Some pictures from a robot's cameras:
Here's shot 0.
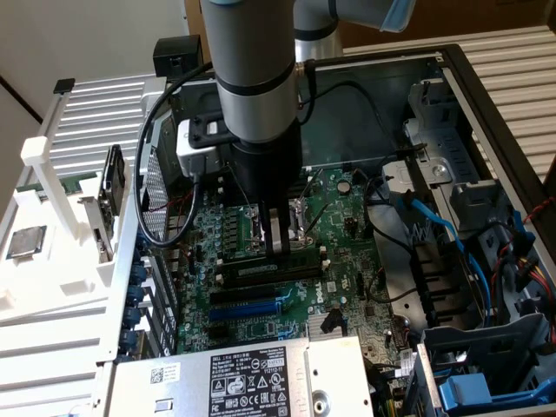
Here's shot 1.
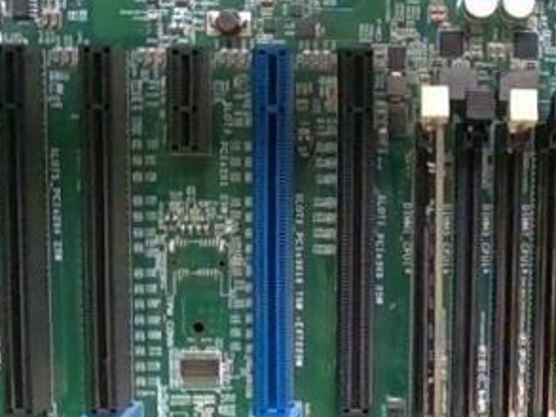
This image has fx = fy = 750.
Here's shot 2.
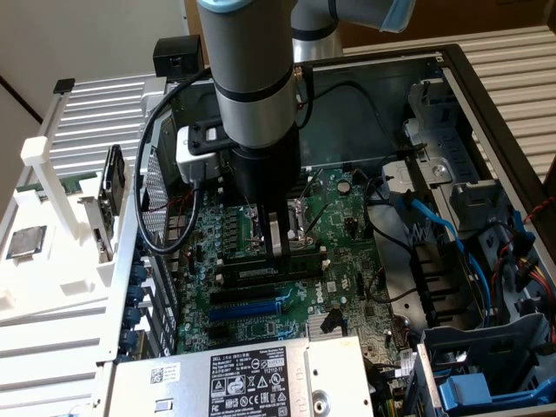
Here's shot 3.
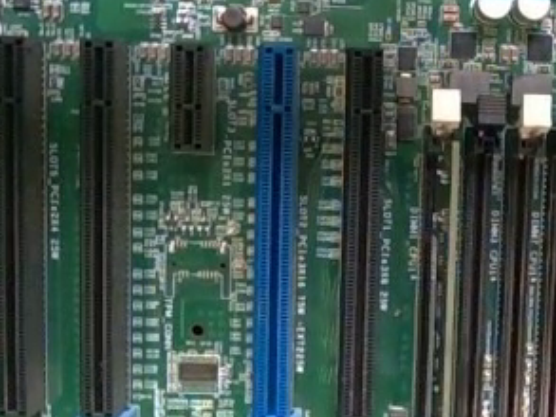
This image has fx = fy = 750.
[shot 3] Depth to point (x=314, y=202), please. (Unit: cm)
18.7 centimetres
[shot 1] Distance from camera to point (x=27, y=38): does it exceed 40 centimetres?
No
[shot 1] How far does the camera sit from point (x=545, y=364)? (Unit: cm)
18.8 centimetres
